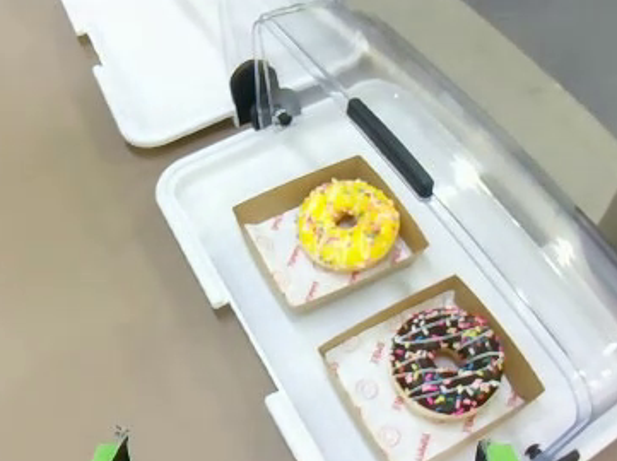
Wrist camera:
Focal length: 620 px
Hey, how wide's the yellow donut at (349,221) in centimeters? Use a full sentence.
For the yellow donut at (349,221), the width is 9.4 cm.
